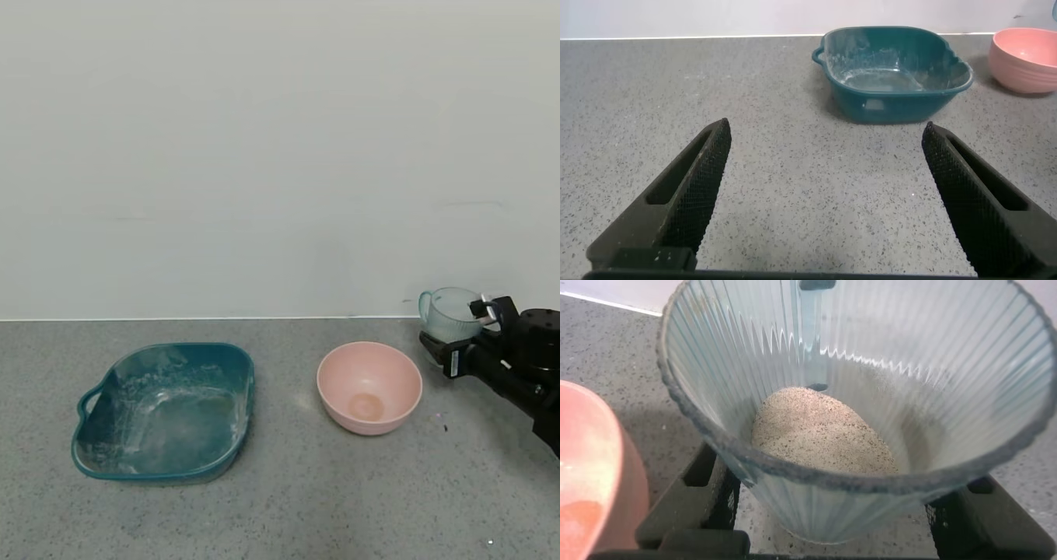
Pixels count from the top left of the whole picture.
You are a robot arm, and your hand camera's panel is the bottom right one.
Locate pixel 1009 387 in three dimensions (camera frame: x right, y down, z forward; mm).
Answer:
(64, -11, 79)

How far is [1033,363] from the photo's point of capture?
74mm

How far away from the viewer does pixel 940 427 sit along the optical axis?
10.8 cm

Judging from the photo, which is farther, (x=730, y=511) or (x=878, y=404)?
(x=878, y=404)

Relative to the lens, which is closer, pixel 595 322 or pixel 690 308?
pixel 690 308

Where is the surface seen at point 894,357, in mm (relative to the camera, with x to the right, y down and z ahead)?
(45, -33, 129)

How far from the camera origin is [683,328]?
0.08 m

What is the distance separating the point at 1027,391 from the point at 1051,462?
16.9cm

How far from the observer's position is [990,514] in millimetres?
69

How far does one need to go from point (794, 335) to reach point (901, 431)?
0.08 meters

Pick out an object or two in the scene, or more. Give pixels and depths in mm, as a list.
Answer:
- cup (872, 372): 141 mm

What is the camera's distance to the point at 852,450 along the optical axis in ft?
0.49

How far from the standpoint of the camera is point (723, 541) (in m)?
0.06

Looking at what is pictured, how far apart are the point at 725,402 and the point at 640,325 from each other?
245mm

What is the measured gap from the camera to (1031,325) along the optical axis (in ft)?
0.26

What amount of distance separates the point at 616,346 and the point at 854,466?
27.3cm

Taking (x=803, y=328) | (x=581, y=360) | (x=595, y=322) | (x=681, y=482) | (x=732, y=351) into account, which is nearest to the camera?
(x=681, y=482)

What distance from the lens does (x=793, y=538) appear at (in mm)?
156
